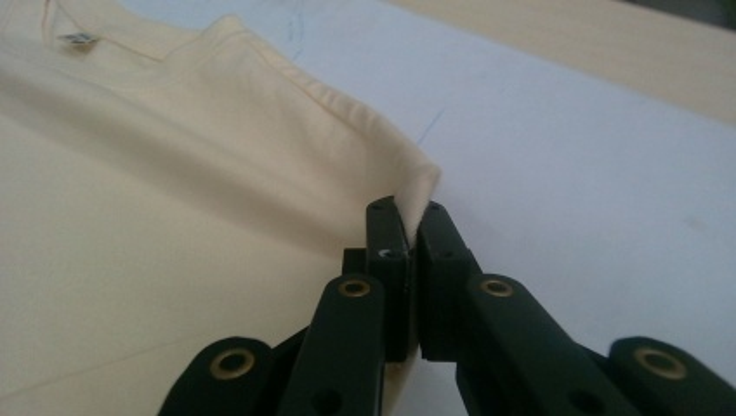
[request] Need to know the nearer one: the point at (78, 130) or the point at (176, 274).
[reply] the point at (176, 274)
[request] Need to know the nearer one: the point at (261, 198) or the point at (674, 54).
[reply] the point at (261, 198)
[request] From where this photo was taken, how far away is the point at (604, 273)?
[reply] 4.6 in
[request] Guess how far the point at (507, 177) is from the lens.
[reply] 5.3 in
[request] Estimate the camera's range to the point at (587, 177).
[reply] 5.2 in
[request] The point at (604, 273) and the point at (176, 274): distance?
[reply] 5.3 in
